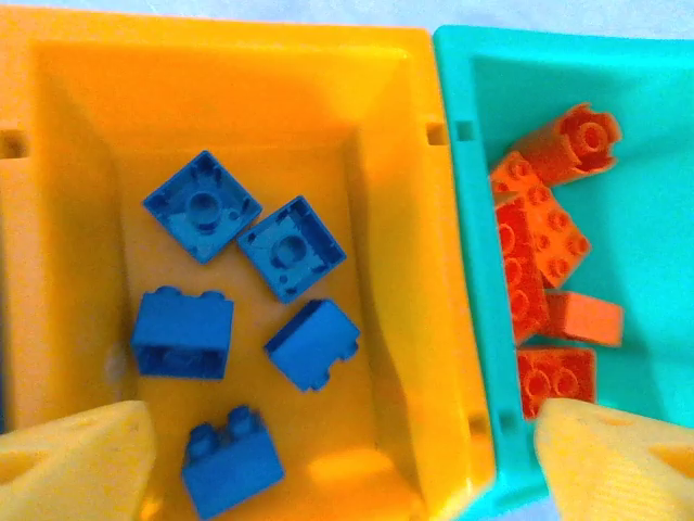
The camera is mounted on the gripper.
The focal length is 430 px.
Q: Pulling the blue lego near <203, 206> to centre it in the picture: is the leading edge its left or right side?
[A] left
[B] right
A: [B]
Q: Suppose the blue lego near <203, 206> and the long orange lego near <524, 279> switched positions. On which side of the long orange lego near <524, 279> would the blue lego near <203, 206> then be, right or left?
[A] left
[B] right
A: [B]
